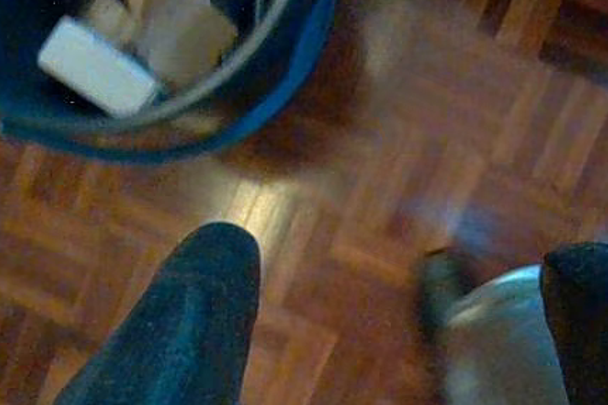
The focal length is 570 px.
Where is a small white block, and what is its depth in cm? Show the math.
Location: (76, 57)
Endpoints: (83, 95), (114, 48)
Apparent span = √((114 − 83)² + (95 − 48)²) = 56 px
Real span ≈ 4.4 cm
Depth = focal length × real span / apparent span = 570 × 4.4 / 56 = 44.8 cm
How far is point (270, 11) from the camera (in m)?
0.35
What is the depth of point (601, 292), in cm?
8.0
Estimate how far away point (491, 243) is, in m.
0.64
